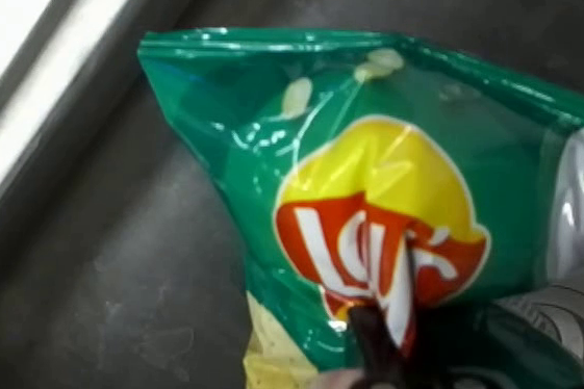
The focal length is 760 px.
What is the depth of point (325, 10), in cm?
36.9
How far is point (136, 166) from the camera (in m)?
0.403
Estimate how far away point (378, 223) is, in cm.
14.2
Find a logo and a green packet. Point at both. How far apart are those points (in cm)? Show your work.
Logo: pixel (380, 233), depth ≈ 14.2 cm
Green packet: pixel (431, 181), depth ≈ 13.9 cm
Gap in the image plane ≈ 1.3 cm
Depth gap = 14.2 - 13.9 = 0.3 cm
Distance = sqrt(gap in the image plane^2 + depth gap^2) = sqrt(1.3^2 + 0.3^2) = 1.3 cm
